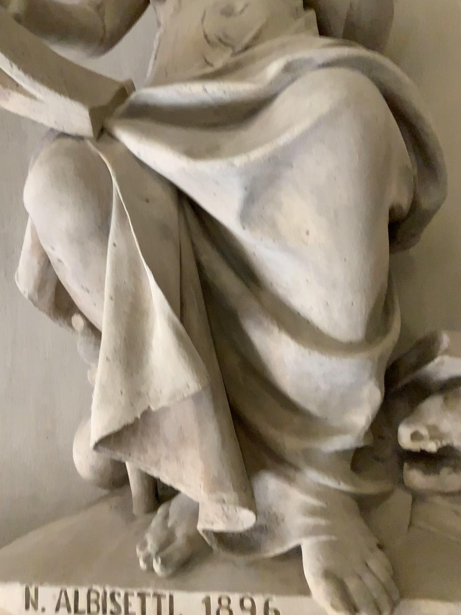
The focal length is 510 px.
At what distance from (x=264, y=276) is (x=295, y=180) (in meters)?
0.24

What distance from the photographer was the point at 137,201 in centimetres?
113

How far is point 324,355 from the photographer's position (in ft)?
3.70

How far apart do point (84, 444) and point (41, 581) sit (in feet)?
1.46

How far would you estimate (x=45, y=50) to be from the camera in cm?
133

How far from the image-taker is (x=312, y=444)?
1.23 m

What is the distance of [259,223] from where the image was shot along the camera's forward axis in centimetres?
108

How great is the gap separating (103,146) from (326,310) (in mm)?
641

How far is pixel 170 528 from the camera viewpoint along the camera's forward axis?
129 centimetres

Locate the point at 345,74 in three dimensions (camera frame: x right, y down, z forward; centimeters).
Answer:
(24, -48, 108)

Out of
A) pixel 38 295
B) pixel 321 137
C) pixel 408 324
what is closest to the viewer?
pixel 321 137

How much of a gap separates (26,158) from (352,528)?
2.05 meters

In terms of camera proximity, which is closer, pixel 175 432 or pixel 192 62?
pixel 175 432

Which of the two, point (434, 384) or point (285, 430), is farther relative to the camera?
point (434, 384)

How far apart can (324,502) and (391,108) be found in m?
0.94

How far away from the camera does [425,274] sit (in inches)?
82.3

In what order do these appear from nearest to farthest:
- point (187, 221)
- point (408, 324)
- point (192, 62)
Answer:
point (187, 221) → point (192, 62) → point (408, 324)

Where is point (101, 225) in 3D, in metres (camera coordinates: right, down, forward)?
(-0.30, -0.18, 1.17)

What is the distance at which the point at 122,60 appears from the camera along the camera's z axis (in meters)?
1.97

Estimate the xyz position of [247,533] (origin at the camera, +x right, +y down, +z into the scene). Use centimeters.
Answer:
(4, 57, 128)

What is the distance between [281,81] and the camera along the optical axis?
3.80 feet

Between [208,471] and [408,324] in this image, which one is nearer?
[208,471]

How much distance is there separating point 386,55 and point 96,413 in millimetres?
1978
